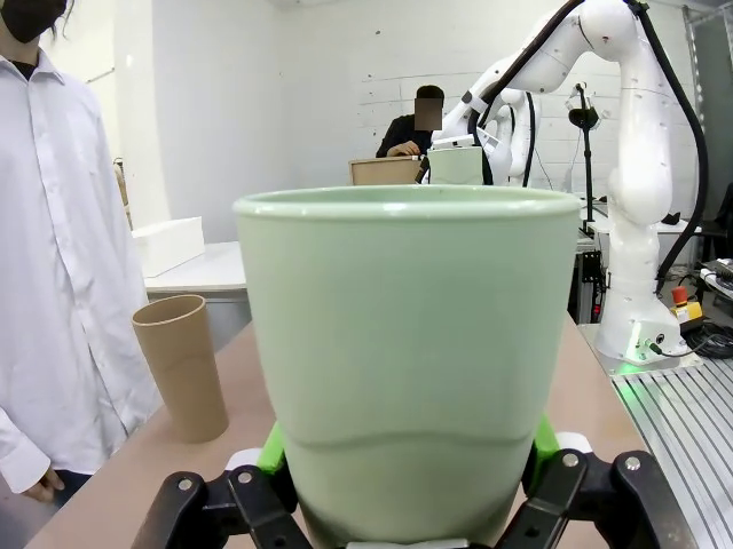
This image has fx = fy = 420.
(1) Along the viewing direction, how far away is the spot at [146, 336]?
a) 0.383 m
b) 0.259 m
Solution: a) 0.383 m
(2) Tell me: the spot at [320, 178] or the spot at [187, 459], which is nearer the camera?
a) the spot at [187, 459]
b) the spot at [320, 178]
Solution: a) the spot at [187, 459]
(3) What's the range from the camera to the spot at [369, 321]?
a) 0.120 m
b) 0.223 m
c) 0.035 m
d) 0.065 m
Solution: d) 0.065 m
